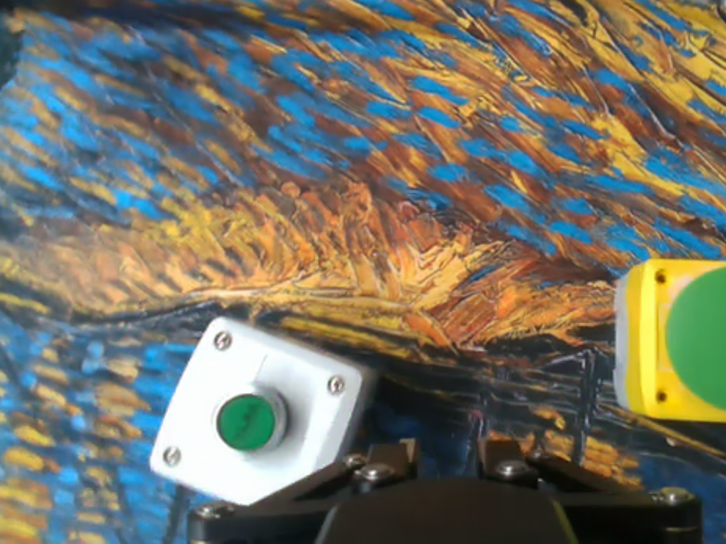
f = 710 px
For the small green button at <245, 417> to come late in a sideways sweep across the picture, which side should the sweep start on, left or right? right
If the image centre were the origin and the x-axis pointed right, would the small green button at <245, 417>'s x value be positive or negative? negative
